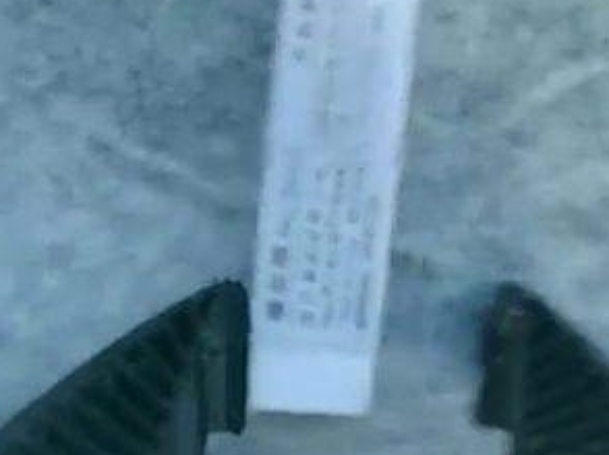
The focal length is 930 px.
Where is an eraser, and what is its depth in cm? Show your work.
Pixel: (344, 116)
Opposite edges: (265, 150), (400, 167)
Size in the image = √((400 − 265)² + (167 − 150)²) = 136 px
Physical size ≈ 1.8 cm
Depth = focal length × physical size / size in the image = 930 × 1.8 / 136 = 12.3 cm
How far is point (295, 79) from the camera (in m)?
0.123
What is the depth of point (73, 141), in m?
0.129
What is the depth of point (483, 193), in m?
0.122
